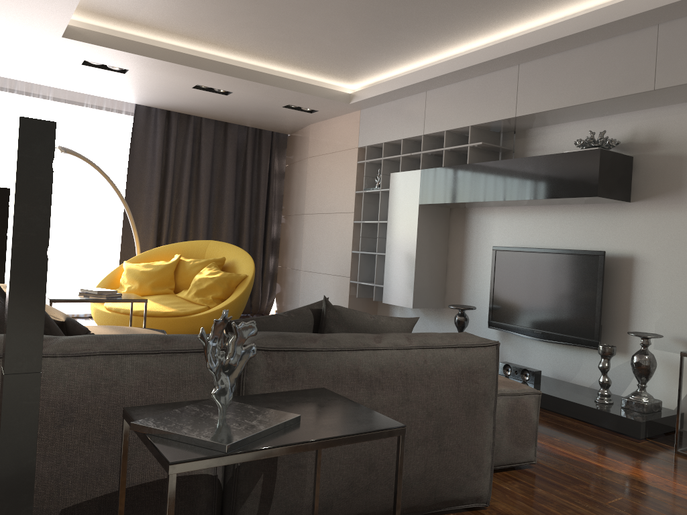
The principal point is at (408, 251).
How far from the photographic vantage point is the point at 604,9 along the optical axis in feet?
12.0

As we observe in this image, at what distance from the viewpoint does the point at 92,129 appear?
22.6 ft

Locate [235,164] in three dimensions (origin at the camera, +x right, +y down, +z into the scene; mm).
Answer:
(-2246, -1129, 7653)

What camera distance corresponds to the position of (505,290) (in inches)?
191

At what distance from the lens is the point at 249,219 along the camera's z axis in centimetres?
784

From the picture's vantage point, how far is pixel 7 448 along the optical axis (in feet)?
4.36

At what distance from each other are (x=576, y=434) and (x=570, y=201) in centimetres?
167

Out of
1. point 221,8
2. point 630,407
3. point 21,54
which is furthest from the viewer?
point 21,54

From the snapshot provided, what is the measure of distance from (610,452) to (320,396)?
6.74 ft

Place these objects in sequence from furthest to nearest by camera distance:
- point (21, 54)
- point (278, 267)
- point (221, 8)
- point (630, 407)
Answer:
1. point (278, 267)
2. point (21, 54)
3. point (221, 8)
4. point (630, 407)

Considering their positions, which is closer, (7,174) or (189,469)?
(189,469)

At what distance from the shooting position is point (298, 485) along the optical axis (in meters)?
1.98

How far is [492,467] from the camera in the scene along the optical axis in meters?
2.38

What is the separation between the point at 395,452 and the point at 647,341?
2.24 metres

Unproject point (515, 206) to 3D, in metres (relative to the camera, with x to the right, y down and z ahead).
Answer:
(0.90, -0.38, 4.98)

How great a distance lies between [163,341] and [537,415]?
180 cm

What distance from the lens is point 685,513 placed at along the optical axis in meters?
2.46

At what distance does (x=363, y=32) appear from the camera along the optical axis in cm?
457

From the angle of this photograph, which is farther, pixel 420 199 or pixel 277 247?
pixel 277 247

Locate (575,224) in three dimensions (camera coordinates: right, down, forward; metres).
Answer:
(1.27, -0.21, 4.47)

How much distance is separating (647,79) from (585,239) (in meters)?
1.24

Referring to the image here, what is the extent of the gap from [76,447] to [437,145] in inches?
170

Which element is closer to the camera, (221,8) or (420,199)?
(221,8)
